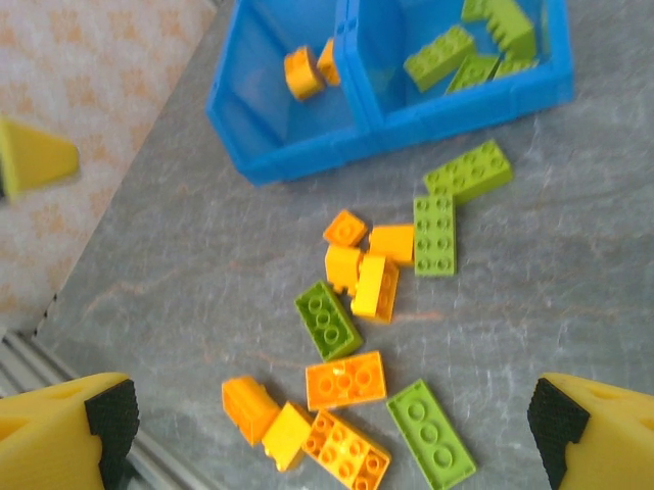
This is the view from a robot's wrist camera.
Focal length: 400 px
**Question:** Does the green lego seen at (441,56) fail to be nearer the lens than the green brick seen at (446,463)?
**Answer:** yes

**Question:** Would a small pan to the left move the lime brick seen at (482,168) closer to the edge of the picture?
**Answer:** yes

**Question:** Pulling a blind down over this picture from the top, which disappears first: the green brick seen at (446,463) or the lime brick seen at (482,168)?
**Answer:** the lime brick

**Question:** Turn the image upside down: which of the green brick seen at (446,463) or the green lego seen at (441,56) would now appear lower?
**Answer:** the green lego

